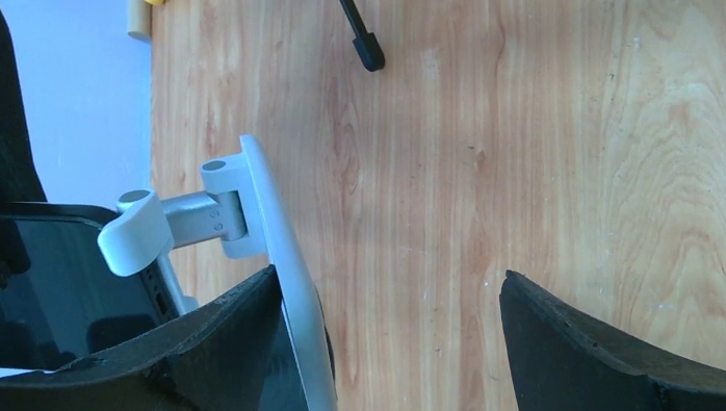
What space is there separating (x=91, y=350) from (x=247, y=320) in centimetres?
6.8

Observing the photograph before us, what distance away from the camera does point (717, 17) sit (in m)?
0.161

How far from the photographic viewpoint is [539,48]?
0.692 feet

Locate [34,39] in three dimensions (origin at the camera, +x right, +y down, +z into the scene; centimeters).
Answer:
(-33.1, -16.8, 48.6)

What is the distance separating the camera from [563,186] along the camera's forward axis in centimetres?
20.0

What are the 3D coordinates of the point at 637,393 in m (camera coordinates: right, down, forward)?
(0.042, 0.029, 0.064)

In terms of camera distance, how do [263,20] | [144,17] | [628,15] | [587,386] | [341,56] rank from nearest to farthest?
[587,386]
[628,15]
[341,56]
[263,20]
[144,17]

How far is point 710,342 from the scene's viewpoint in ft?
0.514

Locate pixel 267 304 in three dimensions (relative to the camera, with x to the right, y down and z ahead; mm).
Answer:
(-27, 29, 131)

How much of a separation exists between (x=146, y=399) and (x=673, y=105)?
0.198m

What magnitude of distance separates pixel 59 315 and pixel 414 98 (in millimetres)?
199

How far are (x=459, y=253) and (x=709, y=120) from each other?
0.125m

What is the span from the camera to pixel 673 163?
16.9 centimetres

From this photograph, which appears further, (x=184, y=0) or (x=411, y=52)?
(x=184, y=0)

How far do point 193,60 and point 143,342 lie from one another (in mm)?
440

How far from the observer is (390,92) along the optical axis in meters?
0.279

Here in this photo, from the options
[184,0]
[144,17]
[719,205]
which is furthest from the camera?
[144,17]

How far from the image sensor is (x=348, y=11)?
0.893 feet

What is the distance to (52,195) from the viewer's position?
19.32 inches

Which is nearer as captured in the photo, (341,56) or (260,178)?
(260,178)

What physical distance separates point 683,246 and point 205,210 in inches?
7.36

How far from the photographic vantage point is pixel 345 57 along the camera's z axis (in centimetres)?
30.9

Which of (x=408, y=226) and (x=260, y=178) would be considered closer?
(x=260, y=178)
